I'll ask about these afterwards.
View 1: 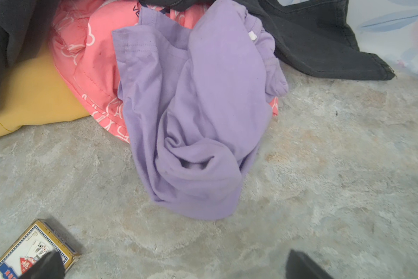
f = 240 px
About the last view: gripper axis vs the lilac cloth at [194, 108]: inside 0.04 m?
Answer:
Yep.
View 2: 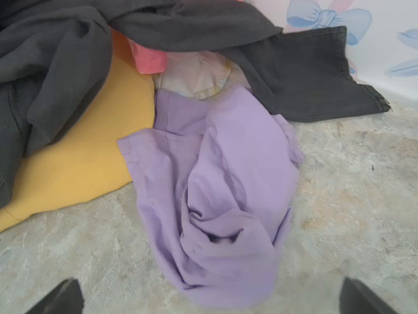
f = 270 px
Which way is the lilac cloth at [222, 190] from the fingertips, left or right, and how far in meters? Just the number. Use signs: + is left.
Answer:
-0.013
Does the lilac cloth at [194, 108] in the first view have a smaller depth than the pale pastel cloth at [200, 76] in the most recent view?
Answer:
Yep.
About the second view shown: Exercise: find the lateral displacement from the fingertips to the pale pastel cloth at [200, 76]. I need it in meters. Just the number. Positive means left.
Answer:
0.013
